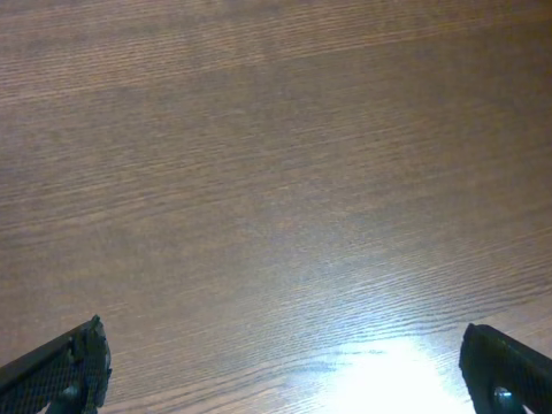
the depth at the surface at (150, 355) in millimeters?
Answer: 300 mm
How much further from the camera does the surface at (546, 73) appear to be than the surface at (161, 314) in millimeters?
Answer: 65 mm
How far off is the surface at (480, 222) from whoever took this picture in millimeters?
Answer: 354 mm
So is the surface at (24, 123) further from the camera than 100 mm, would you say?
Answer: yes
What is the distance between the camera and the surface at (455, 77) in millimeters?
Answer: 346 mm
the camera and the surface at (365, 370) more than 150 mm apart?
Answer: yes
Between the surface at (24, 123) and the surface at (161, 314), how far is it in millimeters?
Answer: 177 mm
